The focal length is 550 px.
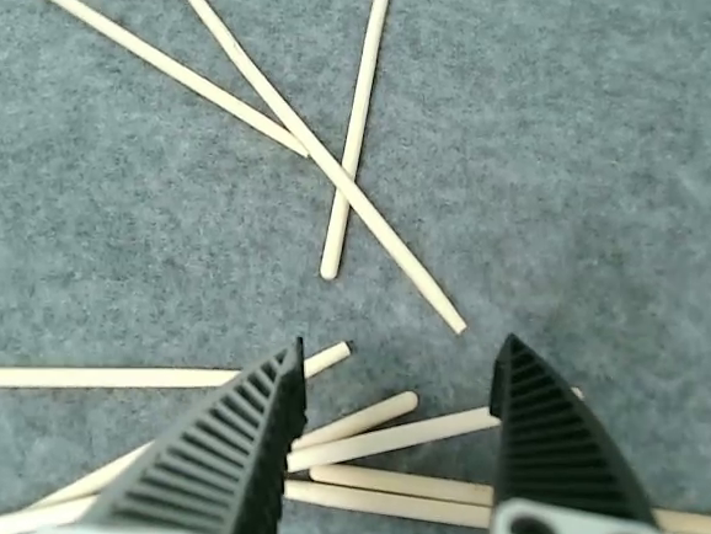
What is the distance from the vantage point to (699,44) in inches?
8.76

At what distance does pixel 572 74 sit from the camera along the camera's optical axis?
0.705 ft

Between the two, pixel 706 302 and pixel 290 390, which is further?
pixel 706 302

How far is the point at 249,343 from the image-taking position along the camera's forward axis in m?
0.17

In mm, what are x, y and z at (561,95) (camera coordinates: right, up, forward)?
(77, 64, 211)

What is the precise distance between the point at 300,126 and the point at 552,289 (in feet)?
0.34

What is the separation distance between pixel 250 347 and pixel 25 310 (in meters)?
0.07

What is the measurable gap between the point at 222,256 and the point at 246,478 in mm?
107

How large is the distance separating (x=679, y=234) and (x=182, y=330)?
0.17m

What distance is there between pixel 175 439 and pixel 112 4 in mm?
194

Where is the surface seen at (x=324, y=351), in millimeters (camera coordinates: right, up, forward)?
(-10, -26, 172)

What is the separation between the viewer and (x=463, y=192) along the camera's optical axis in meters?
0.20

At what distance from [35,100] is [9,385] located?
10.4 centimetres

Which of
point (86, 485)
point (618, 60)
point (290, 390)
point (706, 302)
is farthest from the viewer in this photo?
point (618, 60)

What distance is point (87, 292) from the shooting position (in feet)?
0.58

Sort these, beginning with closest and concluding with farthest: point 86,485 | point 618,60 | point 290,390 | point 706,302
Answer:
point 290,390, point 86,485, point 706,302, point 618,60

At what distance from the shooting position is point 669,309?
182 mm

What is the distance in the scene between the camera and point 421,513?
154mm

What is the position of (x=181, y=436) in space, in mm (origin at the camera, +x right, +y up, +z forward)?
(-30, -29, 94)

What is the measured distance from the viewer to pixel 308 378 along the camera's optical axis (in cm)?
16.9

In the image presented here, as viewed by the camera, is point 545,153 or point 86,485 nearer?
point 86,485

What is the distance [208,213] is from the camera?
0.19 metres

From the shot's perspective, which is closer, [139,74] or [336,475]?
[336,475]
